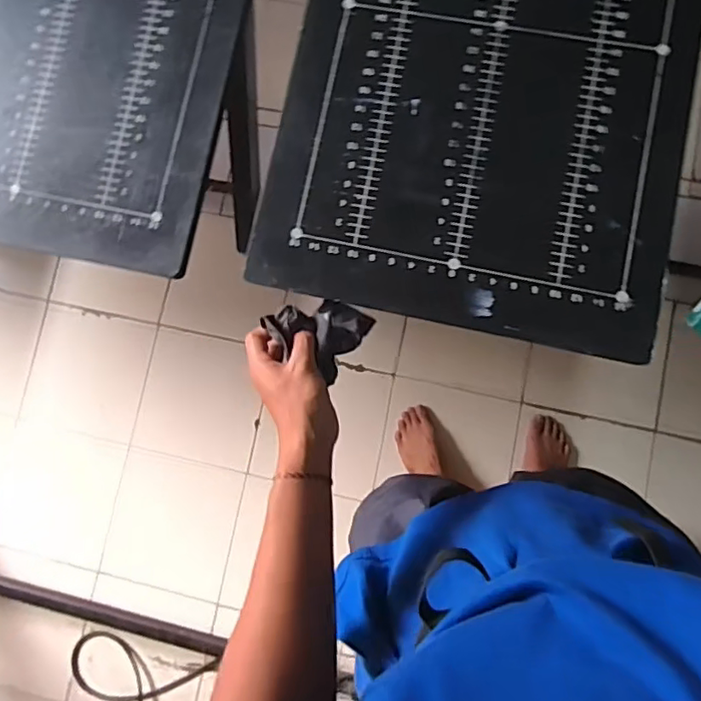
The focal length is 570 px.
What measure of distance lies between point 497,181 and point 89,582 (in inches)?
59.09

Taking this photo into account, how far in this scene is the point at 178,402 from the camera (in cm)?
157.8

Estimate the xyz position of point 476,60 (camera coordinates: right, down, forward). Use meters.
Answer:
(0.129, -0.297, 0.543)

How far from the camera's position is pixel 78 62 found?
1.909 ft

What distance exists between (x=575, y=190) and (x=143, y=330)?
1.252 m

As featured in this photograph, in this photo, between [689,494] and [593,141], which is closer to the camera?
[593,141]

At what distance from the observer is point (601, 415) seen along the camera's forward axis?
1407 mm

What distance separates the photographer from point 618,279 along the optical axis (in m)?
0.535

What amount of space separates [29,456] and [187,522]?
0.463m

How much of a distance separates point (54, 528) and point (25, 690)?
422 millimetres

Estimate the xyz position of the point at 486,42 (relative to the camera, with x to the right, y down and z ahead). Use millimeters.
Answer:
(140, -317, 542)

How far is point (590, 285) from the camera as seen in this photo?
53.7 centimetres

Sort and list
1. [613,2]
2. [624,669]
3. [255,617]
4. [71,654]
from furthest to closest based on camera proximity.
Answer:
1. [71,654]
2. [613,2]
3. [255,617]
4. [624,669]

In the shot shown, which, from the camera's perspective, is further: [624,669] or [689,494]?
[689,494]

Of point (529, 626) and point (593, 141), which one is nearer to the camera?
point (529, 626)

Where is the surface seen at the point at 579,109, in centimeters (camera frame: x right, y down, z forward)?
(22.9, -24.2, 53.6)

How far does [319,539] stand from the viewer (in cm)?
48.8

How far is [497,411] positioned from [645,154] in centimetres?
98.0

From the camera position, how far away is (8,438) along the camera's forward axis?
62.38 inches

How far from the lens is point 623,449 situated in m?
1.410

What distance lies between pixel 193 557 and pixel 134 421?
39.5 cm

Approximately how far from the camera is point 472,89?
543 millimetres

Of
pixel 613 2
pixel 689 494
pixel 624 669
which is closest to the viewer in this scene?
pixel 624 669
